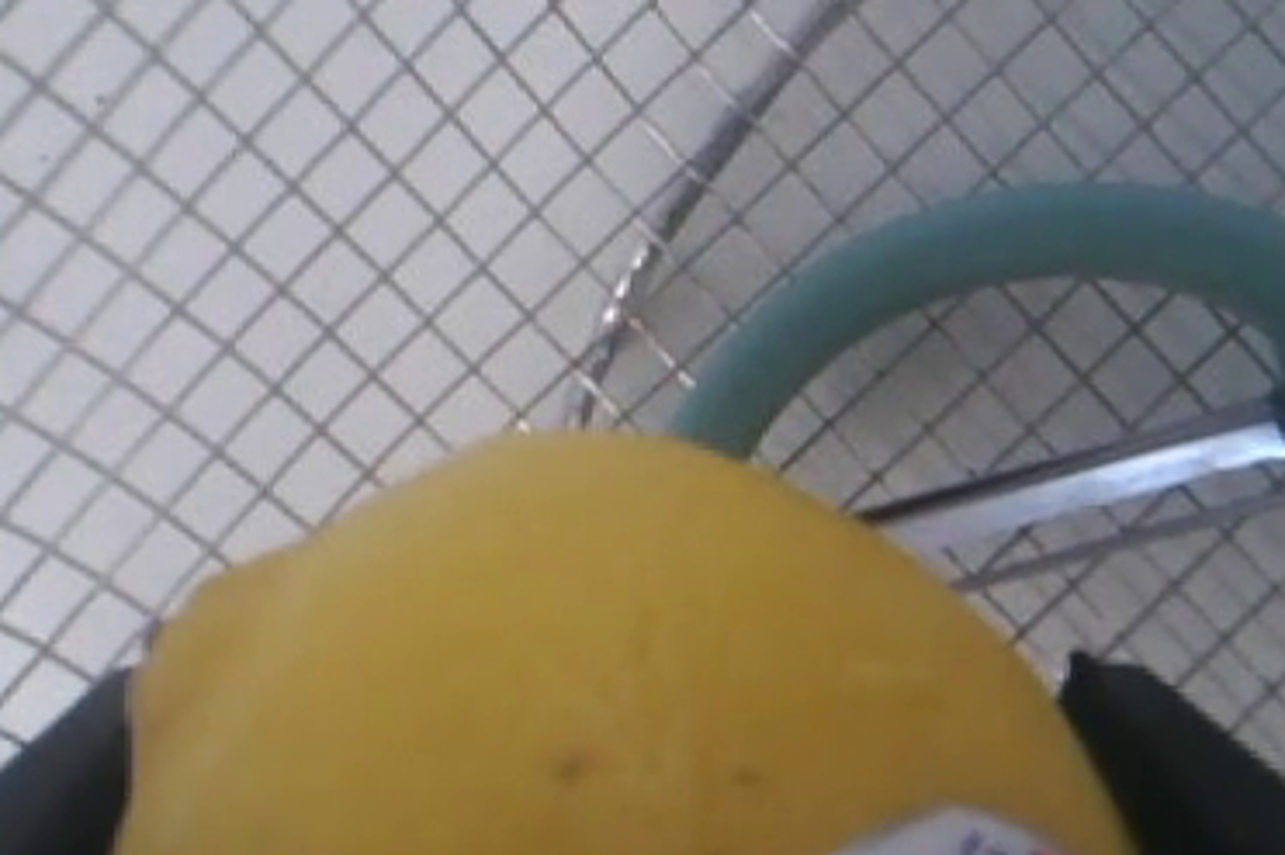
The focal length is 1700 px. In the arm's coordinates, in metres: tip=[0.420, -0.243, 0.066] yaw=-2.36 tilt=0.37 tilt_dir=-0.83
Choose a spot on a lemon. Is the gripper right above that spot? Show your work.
Lemon: at (614, 842)
Spot straight below the gripper: (631, 786)
Error right in the image ≈ -0.002 m
Error up in the image ≈ 0.008 m (measured parallel to the ground, though from here the point appears below the landing spot)
Image right, in the arm's axes = (cos(yaw), sin(yaw)) = (cos(-2.36), sin(-2.36)) = (-0.710, -0.704)
Image up, in the arm's axes = (-sin(yaw), cos(yaw)) = (0.704, -0.710)
Move = error right × image right + error up × image up = -0.002 × (-0.710, -0.704) + 0.008 × (0.704, -0.710) = (0.007, -0.004) m
Goal = tip + move = (0.420, -0.243) + (0.007, -0.004) = (0.427, -0.247) m
Length of the move = √(0.007² + (-0.004)²) = 0.008 m
Lined up (within 0.02 m)? 0.008 < 0.02, so yes
